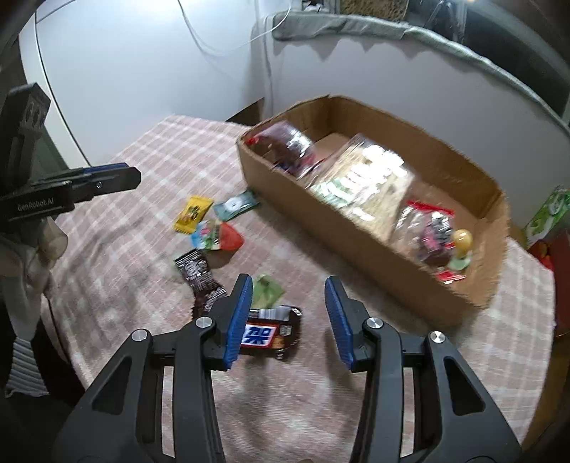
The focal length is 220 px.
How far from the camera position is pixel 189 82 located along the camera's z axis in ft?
1.424

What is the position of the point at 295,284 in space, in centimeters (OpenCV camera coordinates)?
(0.8, 4.9, 17.9)

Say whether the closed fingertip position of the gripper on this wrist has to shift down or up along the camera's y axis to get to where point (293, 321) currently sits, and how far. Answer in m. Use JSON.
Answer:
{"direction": "down", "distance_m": 0.035}

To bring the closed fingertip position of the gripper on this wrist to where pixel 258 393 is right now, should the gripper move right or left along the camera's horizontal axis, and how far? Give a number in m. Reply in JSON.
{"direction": "left", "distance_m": 0.021}

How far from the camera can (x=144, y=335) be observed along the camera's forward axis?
62 millimetres

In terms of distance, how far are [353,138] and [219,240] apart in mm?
168

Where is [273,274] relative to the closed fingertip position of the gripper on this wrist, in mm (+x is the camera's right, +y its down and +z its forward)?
(-12, 5, 56)

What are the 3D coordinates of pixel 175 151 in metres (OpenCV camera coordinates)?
(-0.176, -0.118, 0.308)

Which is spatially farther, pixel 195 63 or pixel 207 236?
pixel 195 63

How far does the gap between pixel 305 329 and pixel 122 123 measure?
50.2cm

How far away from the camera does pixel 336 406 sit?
11.5cm

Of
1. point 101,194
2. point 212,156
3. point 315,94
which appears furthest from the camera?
point 315,94

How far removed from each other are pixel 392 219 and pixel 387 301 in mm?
69

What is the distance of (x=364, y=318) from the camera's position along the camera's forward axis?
3.20 inches

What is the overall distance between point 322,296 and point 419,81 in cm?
60.0

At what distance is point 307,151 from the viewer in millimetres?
200

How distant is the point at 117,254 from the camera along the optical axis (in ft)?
0.652

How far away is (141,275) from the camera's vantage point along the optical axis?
0.184 meters

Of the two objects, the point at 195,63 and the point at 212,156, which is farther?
the point at 195,63

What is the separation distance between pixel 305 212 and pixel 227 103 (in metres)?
0.583

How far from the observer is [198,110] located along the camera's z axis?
512mm

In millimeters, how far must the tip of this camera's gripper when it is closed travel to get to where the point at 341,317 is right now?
51

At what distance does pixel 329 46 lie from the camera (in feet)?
1.531

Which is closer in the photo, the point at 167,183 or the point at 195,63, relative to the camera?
the point at 167,183

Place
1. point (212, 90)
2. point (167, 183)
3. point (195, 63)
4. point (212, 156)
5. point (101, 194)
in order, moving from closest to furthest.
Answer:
point (101, 194) → point (167, 183) → point (212, 156) → point (195, 63) → point (212, 90)

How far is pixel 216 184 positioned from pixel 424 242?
230 mm

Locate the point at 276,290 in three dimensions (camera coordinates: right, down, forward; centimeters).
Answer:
(-0.7, 5.4, 17.5)
